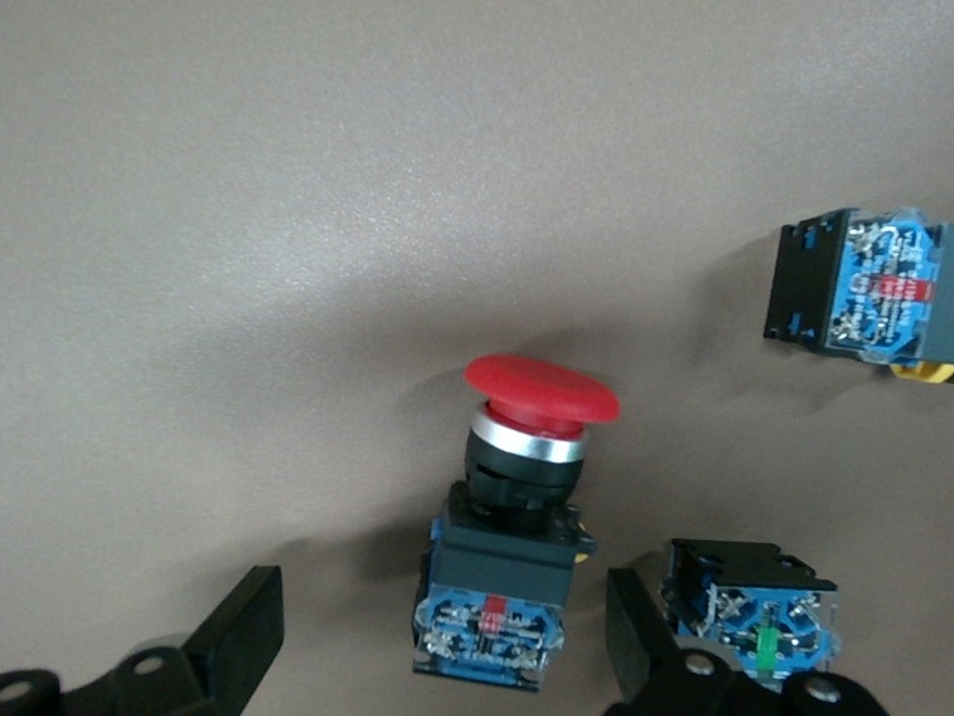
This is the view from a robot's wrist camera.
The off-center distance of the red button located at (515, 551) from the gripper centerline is 0.018 meters right.
